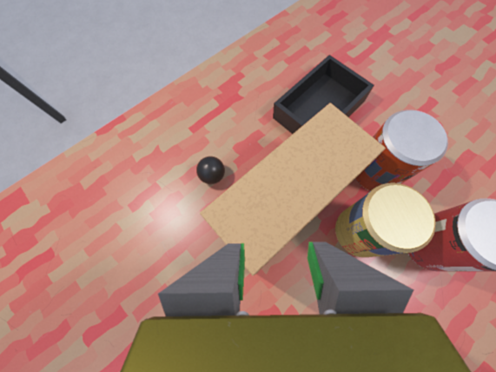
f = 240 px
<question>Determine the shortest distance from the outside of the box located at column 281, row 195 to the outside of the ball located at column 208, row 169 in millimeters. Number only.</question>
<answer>55</answer>
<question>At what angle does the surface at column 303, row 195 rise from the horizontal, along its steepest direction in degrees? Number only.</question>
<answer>0</answer>
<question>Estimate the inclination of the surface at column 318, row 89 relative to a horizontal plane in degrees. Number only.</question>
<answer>0</answer>
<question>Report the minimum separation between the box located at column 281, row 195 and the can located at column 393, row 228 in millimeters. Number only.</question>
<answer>22</answer>
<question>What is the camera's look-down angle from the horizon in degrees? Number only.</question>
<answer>71</answer>
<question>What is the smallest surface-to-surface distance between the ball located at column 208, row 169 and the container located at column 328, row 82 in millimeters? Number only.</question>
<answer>121</answer>
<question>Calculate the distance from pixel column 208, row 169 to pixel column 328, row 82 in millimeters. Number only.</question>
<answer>270</answer>
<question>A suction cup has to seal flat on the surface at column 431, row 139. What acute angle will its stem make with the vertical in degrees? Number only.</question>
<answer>0</answer>
